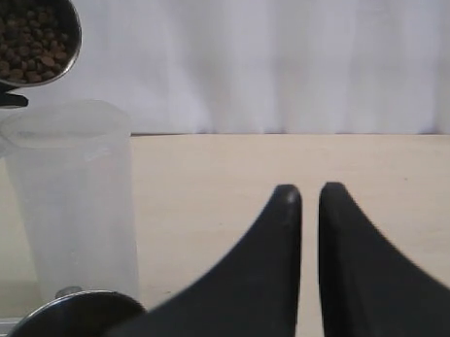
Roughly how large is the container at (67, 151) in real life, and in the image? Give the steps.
Real span ~ 12.8 cm
Opposite edges: (58, 106), (67, 287)
Apparent span = sqrt((67 - 58)**2 + (287 - 106)**2) = 181 px
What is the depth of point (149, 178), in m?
0.608
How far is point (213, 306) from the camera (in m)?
0.063
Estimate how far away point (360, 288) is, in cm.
7.0
